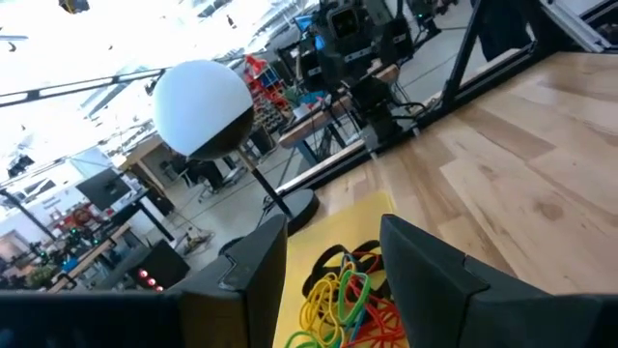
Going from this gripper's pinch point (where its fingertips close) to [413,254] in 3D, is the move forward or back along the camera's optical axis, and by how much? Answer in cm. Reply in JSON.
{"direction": "back", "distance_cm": 3.1}

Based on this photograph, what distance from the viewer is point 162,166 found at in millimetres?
5167

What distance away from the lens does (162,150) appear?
5206 millimetres

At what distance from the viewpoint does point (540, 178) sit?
14.34 inches

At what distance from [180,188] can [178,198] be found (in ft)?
0.62

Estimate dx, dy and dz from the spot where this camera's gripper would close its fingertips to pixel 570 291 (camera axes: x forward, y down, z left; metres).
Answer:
(0.135, 0.072, -0.194)

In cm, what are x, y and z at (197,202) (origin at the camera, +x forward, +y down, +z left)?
(543.5, 44.8, 198.5)

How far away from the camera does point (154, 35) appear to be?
169.75 inches

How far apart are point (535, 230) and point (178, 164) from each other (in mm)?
5592

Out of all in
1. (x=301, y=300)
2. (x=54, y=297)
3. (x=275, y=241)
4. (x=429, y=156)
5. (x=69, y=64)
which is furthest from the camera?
(x=69, y=64)

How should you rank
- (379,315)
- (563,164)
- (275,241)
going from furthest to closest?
(563,164)
(379,315)
(275,241)

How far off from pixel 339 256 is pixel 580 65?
0.52m

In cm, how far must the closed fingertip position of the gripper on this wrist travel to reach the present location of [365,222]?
34.8

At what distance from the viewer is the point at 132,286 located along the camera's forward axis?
3455 millimetres

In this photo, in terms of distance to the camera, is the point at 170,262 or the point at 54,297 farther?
the point at 170,262

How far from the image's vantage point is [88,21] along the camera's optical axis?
3.73 m

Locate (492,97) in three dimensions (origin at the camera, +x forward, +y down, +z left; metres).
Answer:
(0.623, -0.160, -0.364)

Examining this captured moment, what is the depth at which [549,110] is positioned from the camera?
0.47 metres

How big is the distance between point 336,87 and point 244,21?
457.2 centimetres

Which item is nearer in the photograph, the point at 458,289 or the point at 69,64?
the point at 458,289

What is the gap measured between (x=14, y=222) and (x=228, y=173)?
3010mm

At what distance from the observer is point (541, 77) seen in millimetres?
566

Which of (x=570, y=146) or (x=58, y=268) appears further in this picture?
(x=58, y=268)

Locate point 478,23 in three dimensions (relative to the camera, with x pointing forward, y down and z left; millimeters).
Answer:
(602, -297, -325)

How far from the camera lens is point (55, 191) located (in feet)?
13.79

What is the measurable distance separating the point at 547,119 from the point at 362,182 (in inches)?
13.00

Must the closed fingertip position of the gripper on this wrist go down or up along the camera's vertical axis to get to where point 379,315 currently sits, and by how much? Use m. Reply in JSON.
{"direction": "down", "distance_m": 0.124}
